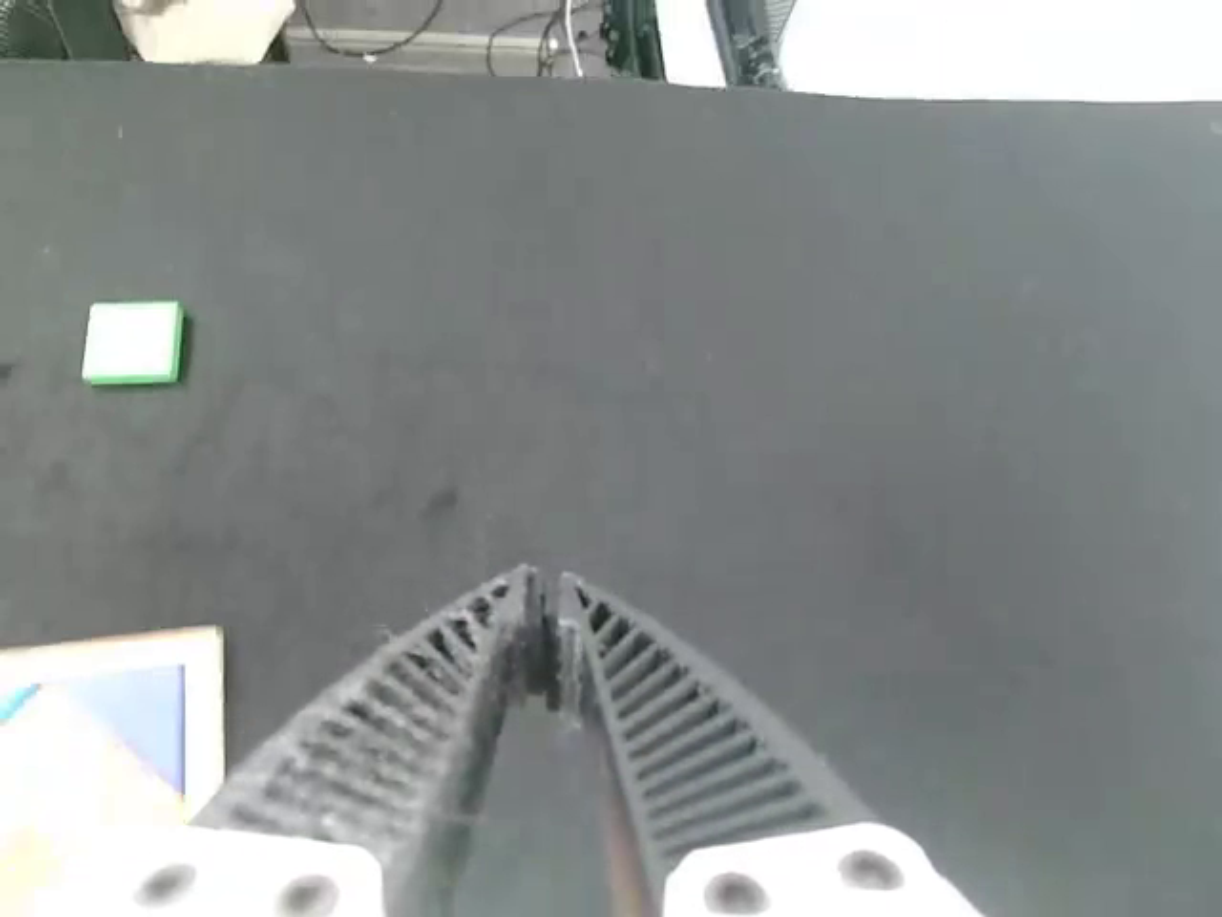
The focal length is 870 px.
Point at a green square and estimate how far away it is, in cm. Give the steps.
Position in the image: (136, 342)
Opposite edges: (84, 343), (184, 343)
Span in pixels = 184 - 84 = 100 px
Actual span ≈ 4.0 cm
Depth = focal length × actual span / span in pixels = 870 × 4.0 / 100 = 34.8 cm
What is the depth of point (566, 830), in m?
0.32
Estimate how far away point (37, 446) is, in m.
0.35
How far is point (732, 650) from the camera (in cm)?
35.1
